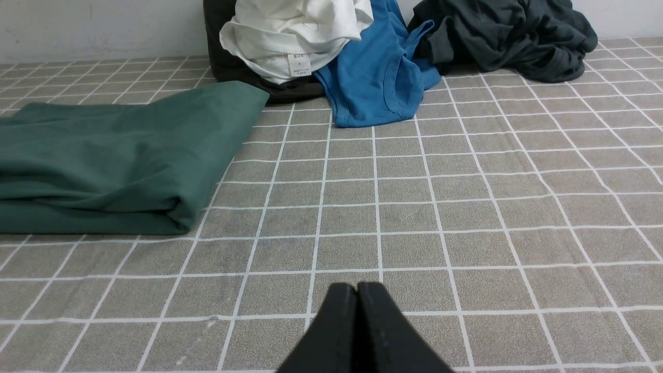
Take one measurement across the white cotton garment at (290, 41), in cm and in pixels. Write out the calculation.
True size ≈ 16.4 cm
Edges: (220, 41), (347, 41)
Apparent size = 347 − 220 = 127 px
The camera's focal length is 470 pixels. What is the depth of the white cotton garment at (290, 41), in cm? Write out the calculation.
Depth = focal length × true size ÷ apparent size = 470 × 16.4 ÷ 127 = 60.7 cm
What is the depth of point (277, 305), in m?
0.319
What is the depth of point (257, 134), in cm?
52.6
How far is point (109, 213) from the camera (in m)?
0.380
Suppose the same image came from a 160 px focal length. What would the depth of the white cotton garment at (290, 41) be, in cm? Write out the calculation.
Depth = focal length × true size ÷ apparent size = 160 × 16.4 ÷ 127 = 20.7 cm
